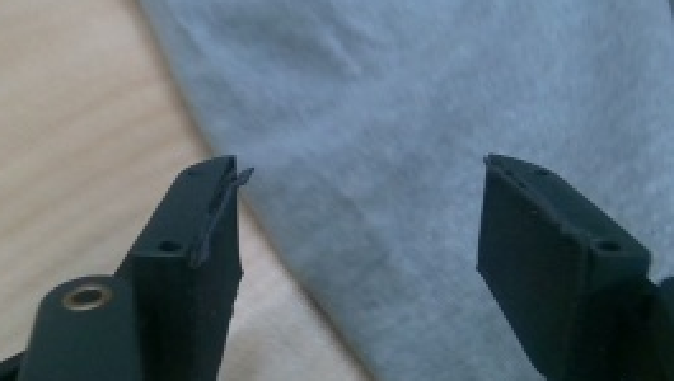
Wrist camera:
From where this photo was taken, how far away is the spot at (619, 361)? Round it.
8 centimeters

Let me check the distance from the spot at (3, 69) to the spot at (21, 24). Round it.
2 centimeters

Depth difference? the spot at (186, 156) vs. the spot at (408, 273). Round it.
3 centimeters

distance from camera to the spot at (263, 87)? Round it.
17 centimeters

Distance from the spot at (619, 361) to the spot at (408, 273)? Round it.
6 centimeters

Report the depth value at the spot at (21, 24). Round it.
18 centimeters

